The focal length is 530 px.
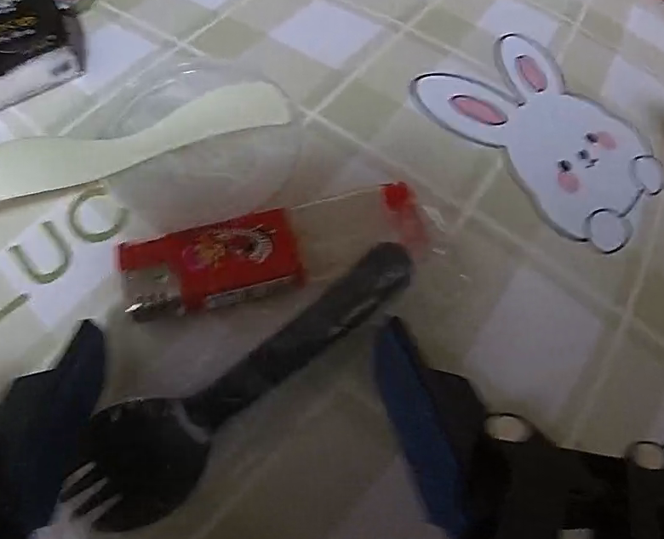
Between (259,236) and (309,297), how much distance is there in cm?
2.1

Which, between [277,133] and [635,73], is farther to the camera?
[635,73]

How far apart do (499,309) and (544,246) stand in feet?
0.090

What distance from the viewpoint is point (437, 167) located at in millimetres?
163

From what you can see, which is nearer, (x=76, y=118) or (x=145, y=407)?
(x=145, y=407)

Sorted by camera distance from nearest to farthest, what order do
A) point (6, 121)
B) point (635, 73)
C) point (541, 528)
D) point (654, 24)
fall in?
1. point (541, 528)
2. point (6, 121)
3. point (635, 73)
4. point (654, 24)

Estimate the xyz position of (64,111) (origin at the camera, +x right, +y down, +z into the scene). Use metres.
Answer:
(-0.096, -0.056, 0.164)

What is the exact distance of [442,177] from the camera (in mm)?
162

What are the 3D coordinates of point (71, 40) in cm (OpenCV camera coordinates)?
(-9.7, -8.6, 16.7)

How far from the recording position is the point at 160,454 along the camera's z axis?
11.2 cm

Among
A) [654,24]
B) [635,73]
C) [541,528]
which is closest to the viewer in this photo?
[541,528]

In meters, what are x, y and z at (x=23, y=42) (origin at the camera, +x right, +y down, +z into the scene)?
(-0.116, -0.085, 0.161)

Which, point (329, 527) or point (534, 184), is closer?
point (329, 527)

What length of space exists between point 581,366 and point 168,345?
0.112 m

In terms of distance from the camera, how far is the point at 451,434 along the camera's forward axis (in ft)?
0.282

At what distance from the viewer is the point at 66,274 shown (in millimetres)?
136

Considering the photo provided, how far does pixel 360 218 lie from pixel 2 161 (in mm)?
106

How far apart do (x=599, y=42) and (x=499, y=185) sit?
114mm

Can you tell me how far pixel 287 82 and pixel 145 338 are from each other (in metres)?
0.102

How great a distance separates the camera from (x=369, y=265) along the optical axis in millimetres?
135

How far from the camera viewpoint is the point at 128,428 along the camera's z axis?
113 millimetres

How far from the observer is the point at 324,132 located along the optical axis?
16.7cm

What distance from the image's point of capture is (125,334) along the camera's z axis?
0.130 m
